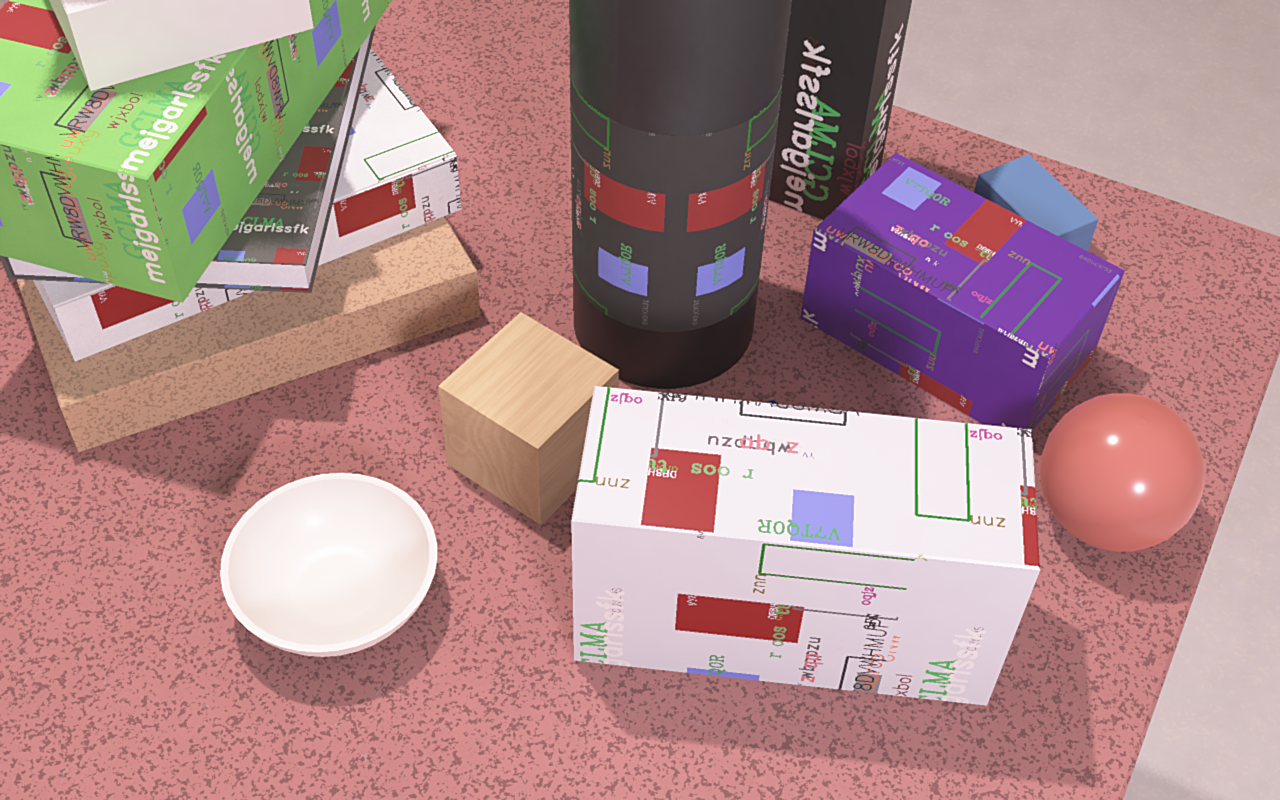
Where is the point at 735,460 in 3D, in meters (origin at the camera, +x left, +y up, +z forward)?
(-0.036, -0.023, 0.586)

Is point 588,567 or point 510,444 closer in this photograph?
point 588,567

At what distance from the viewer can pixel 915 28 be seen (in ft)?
7.017

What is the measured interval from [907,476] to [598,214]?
181 millimetres

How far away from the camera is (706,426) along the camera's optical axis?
59.6 cm

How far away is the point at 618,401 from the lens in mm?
603

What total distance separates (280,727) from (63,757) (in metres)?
0.083

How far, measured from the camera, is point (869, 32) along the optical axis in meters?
0.717

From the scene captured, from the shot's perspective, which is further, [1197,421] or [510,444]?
[1197,421]

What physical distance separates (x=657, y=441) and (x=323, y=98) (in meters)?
0.260

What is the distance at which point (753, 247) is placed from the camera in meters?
0.695

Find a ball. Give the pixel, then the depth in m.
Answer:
[1122,472], 0.638 m

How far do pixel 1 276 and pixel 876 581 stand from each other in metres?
0.465

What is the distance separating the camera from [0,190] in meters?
0.630

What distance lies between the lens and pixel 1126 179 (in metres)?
1.954

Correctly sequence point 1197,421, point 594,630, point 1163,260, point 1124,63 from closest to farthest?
point 594,630, point 1197,421, point 1163,260, point 1124,63

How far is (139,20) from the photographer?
0.614m

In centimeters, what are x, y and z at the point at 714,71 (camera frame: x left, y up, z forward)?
(-2.8, 12.5, 59.7)
